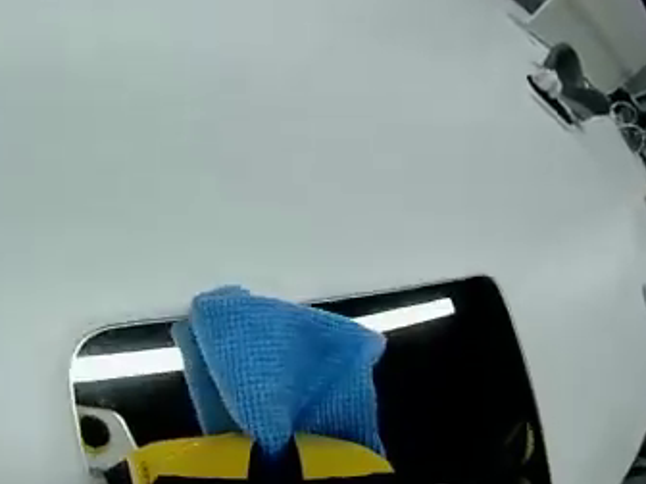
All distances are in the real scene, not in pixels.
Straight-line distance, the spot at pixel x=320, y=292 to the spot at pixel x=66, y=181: 4.6 inches.
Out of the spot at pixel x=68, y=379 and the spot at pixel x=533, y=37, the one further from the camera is the spot at pixel x=533, y=37.
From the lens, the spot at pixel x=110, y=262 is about 5.3 inches away.
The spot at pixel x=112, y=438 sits 4.1 inches from the camera.
